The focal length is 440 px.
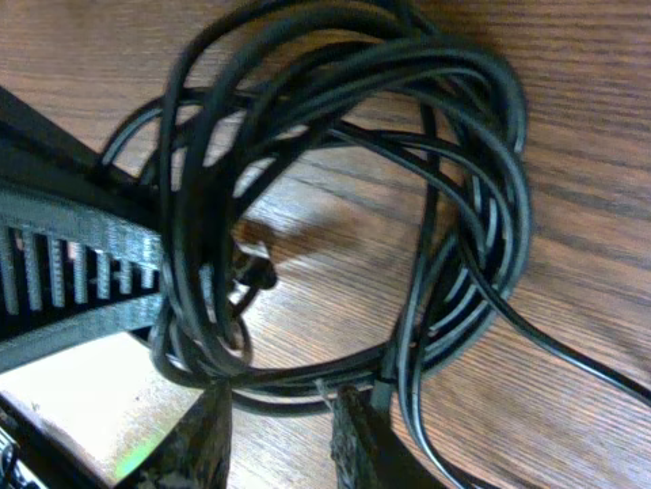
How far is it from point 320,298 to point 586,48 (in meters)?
0.110

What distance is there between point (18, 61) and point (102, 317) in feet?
0.658

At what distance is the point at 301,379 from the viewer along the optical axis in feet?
0.450

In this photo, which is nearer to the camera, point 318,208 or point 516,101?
point 516,101

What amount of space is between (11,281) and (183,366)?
0.144 feet

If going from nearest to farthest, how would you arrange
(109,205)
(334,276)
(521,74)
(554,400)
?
(109,205)
(521,74)
(554,400)
(334,276)

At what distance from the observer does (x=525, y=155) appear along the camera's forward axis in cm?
11.7

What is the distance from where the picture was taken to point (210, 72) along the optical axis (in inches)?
6.23

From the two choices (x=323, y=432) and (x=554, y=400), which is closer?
(x=554, y=400)

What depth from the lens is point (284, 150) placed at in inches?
3.64

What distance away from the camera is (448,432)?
160mm

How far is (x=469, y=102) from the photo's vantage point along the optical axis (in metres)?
0.104

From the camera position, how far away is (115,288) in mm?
99

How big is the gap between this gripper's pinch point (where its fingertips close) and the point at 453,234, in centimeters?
6.5

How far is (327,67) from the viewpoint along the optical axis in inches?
3.49

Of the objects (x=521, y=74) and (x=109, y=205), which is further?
(x=521, y=74)

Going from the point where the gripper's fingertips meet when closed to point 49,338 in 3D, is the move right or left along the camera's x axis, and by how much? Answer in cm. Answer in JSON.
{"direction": "left", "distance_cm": 5.4}

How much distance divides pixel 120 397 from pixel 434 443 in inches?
8.82

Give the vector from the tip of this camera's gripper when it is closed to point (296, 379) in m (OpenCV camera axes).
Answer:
(-0.001, 0.008, 0.043)

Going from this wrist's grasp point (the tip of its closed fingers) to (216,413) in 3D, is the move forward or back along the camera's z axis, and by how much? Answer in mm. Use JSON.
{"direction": "back", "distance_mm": 20}

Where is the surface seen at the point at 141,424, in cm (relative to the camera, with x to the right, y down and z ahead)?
(-12.5, 12.2, 28.8)

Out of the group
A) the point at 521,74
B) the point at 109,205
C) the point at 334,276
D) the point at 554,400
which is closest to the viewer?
the point at 109,205

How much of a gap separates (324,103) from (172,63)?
108mm

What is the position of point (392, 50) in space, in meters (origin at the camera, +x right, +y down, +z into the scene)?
(0.013, -0.038, 0.088)

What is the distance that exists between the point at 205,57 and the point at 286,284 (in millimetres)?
91

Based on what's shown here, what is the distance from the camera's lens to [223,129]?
16.0 centimetres

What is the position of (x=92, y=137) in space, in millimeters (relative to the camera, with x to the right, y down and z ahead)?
(-115, -53, 208)
